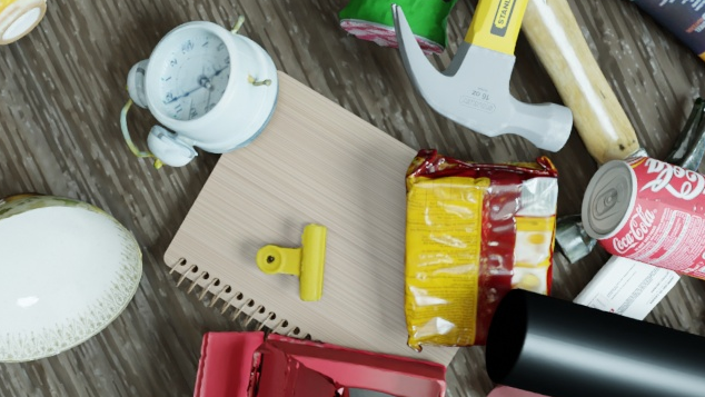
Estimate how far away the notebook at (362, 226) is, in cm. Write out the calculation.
Opposite edges: (196, 198), (458, 351)
Actual span ~ 21.3 cm
Span in the image = sqrt((458 - 196)**2 + (351 - 198)**2) = 303 px
Focal length ~ 1020 px
Distance from the camera = focal length * actual span / span in the image = 1020 * 21.3 / 303 = 71.7 cm
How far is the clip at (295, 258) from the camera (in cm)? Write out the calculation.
Opposite edges: (307, 224), (306, 301)
Actual span ~ 5.3 cm
Span in the image = sqrt((307 - 306)**2 + (301 - 224)**2) = 77 px
Distance from the camera = focal length * actual span / span in the image = 1020 * 5.3 / 77 = 70.2 cm
